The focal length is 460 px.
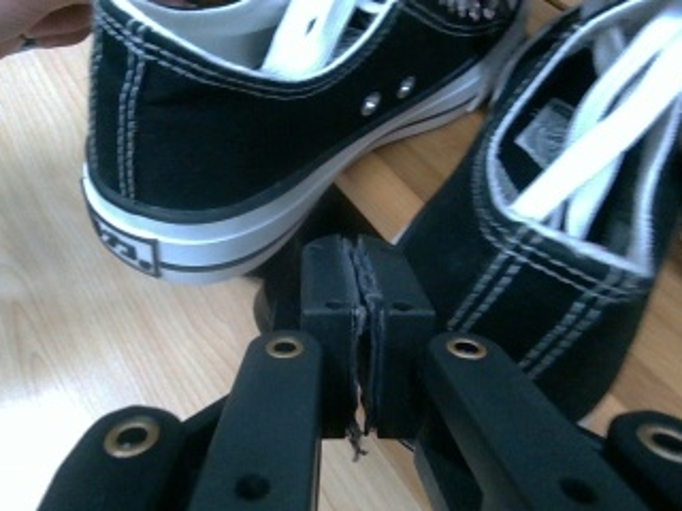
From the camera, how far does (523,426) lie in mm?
59

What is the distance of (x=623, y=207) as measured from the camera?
13.3cm

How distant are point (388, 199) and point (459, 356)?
12.5 centimetres

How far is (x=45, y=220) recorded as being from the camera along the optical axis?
0.379 metres

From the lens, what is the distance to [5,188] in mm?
391

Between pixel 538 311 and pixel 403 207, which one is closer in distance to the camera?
pixel 538 311

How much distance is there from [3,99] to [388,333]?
1.786 ft

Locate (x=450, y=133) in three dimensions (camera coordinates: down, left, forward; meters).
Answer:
(-0.058, -0.052, 0.225)

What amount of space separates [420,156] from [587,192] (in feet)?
0.295

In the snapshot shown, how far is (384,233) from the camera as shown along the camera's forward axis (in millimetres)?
183

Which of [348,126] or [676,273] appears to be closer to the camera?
[348,126]

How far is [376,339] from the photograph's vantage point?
3.28 inches

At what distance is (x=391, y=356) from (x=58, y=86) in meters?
0.537

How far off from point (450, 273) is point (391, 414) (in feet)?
0.173

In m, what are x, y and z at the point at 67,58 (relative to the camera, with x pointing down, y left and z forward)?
(-0.224, 0.311, 0.498)

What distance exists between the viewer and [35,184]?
0.398m

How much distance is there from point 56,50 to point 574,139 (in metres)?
0.575

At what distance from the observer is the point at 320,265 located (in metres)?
0.102

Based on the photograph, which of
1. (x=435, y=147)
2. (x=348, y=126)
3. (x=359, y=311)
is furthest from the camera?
(x=435, y=147)

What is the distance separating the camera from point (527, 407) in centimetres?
6.3

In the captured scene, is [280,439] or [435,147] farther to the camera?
[435,147]

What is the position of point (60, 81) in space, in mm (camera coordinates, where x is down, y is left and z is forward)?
(-189, 304, 475)

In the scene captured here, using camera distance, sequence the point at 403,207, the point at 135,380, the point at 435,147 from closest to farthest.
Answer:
the point at 403,207 < the point at 435,147 < the point at 135,380
